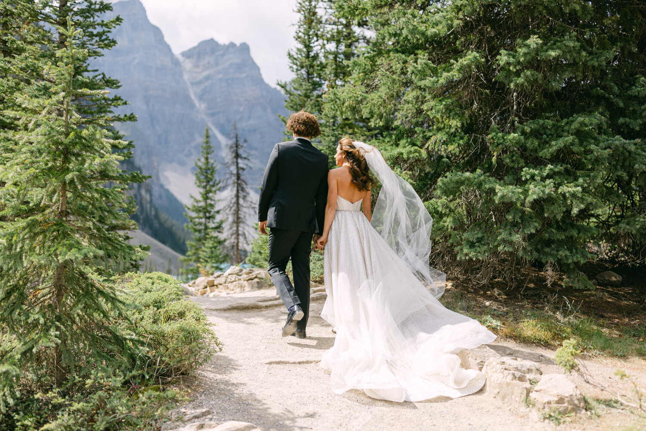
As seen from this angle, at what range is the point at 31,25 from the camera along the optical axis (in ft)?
31.6

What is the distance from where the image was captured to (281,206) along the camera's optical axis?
4.10 metres

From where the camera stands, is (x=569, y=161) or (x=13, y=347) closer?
(x=13, y=347)

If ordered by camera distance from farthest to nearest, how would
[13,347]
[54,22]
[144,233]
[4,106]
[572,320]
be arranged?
[144,233] → [54,22] → [4,106] → [572,320] → [13,347]

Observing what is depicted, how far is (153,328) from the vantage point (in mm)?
3137

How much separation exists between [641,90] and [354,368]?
17.7ft

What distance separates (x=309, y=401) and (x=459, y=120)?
15.0 feet

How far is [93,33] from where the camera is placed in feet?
28.7

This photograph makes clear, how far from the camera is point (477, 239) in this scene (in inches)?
209

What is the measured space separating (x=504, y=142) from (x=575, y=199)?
3.86 feet

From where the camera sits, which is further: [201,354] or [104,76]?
[104,76]

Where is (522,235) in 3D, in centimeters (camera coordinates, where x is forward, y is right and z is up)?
(498, 277, -27)

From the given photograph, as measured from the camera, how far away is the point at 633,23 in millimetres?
5328

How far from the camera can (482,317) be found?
5.01 metres

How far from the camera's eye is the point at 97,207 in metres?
2.58

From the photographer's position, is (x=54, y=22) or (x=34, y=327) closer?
(x=34, y=327)

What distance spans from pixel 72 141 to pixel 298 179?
2.22 m

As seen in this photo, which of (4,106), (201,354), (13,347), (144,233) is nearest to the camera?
(13,347)

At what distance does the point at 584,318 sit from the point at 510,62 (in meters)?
3.68

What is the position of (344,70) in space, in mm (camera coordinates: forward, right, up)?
(12172, 721, 4917)

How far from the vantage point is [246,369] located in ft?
11.5

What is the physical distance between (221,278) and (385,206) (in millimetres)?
7293

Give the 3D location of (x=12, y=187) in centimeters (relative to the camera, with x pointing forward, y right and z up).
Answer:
(227, -196, 18)
